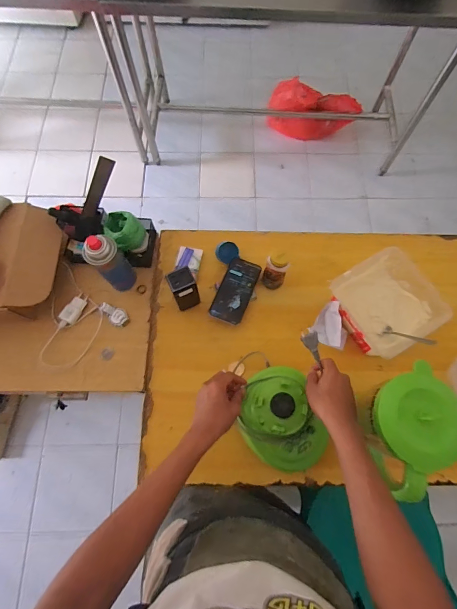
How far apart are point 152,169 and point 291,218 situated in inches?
30.18

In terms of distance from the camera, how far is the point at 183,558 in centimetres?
44.7

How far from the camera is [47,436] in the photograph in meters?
1.336

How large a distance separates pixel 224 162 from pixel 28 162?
3.641 feet

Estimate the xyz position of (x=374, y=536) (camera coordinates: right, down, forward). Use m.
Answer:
(0.172, 0.273, 0.403)

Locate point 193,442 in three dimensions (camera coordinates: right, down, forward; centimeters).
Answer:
(-5.2, 20.8, 51.8)

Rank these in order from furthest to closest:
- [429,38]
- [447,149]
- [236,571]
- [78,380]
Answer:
1. [447,149]
2. [429,38]
3. [78,380]
4. [236,571]

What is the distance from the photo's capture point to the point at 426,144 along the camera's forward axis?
191.2cm

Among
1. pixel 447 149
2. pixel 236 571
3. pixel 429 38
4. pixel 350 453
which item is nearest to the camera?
pixel 236 571

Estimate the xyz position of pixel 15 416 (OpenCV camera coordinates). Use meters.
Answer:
(-0.832, 0.434, 1.349)

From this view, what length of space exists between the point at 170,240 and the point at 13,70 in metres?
2.093

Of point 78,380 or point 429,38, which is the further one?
point 429,38

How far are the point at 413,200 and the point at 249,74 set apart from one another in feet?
4.097

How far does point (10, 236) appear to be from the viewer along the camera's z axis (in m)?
0.729

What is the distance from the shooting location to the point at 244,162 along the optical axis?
5.803ft

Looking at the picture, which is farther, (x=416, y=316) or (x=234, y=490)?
(x=416, y=316)

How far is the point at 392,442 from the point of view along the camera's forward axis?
19.49 inches

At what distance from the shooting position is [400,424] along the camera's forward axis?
0.493 metres

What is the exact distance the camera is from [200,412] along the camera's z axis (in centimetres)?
56.2

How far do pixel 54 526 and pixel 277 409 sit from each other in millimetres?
1158

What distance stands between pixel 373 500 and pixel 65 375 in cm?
62.4

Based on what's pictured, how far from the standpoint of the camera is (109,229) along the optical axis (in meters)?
0.768

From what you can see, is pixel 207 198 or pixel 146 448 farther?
pixel 207 198
